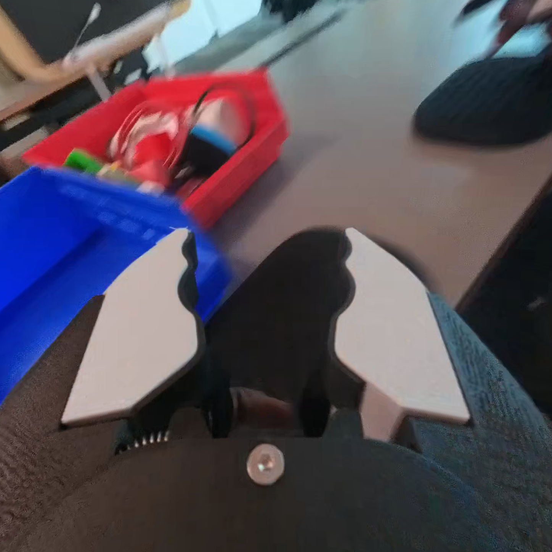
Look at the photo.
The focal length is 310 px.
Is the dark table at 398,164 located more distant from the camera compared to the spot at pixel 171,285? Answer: Yes.
